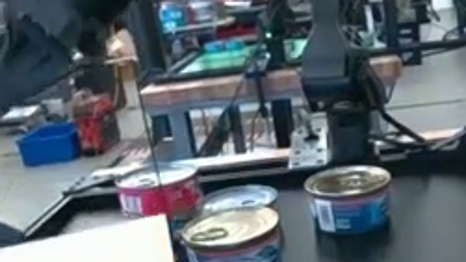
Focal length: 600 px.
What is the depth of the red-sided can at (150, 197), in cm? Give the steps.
Physical size ≈ 8.4 cm
Edge pixels: (119, 197), (201, 197)
Size in the image = 201 − 119 = 82 px
Depth = focal length × physical size ÷ size in the image = 600 × 8.4 ÷ 82 = 61.5 cm
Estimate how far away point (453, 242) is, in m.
0.55
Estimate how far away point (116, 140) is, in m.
4.54
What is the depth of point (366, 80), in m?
0.71
